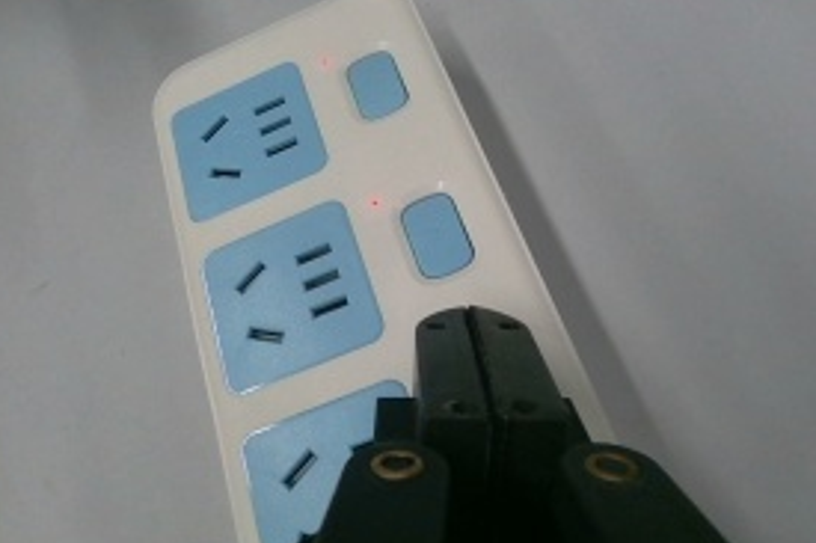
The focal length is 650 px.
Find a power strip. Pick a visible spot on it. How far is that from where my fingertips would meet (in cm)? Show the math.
Where the fingertips would meet: at (450, 348), depth ≈ 11.2 cm
Power strip: at (345, 226), depth ≈ 13.5 cm
Ahead = object depth - fingertip depth = 13.5 - 11.2 = 2.3 cm
Right of the fingertips ≈ -2.0 cm
Down from the fingertips ≈ -2.4 cm
Distance = √(ahead² + right² + down²) = √(2.3² + (-2.0)² + (-2.4)²) = 3.9 cm
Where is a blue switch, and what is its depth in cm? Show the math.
Pixel: (437, 235)
Edges: (410, 247), (462, 226)
Size in pixels = √((462 - 410)² + (247 - 226)²) = 56 px
Actual size ≈ 1.1 cm
Distance = focal length × actual size / size in pixels = 650 × 1.1 / 56 = 12.8 cm
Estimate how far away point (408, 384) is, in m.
0.120
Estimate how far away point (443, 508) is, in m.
0.062
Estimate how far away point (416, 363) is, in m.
0.087
